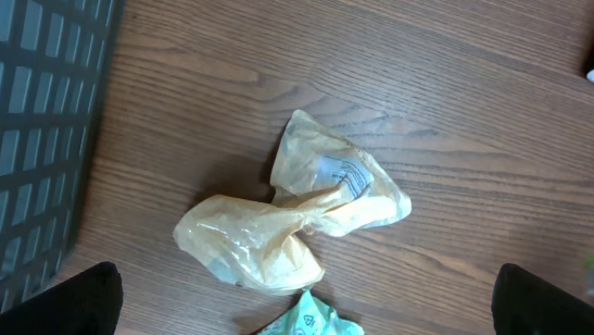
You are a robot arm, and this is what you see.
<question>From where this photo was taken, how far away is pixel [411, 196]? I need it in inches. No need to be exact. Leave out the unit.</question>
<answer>14</answer>
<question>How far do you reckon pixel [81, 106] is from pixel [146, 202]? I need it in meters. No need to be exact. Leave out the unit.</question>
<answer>0.11</answer>
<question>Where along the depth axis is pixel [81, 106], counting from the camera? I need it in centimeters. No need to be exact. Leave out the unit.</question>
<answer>29</answer>
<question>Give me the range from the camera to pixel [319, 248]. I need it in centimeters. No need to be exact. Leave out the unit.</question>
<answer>36</answer>
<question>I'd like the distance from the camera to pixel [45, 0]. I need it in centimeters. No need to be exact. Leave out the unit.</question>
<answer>21</answer>
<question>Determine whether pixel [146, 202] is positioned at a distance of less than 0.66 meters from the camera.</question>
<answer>yes</answer>
